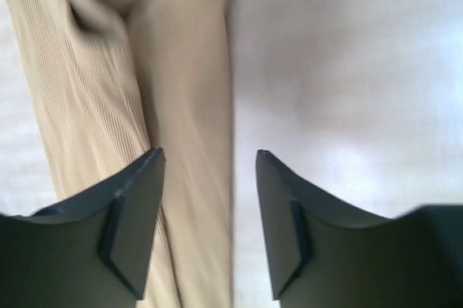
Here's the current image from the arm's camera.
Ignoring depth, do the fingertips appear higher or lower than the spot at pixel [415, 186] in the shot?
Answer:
Higher
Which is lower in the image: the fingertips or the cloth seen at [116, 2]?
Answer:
The fingertips
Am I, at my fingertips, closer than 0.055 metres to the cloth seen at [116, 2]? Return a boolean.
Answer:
False
